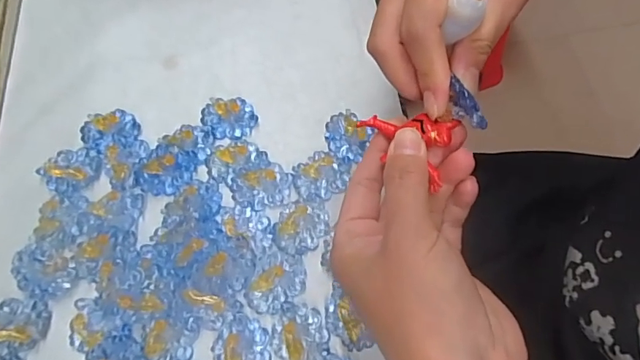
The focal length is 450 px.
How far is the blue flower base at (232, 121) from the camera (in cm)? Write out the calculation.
Edges: (200, 118), (257, 118)
Actual span ≈ 3.9 cm
Span in the image = 257 − 200 = 57 px
Depth = focal length × actual span / span in the image = 450 × 3.9 / 57 = 30.8 cm
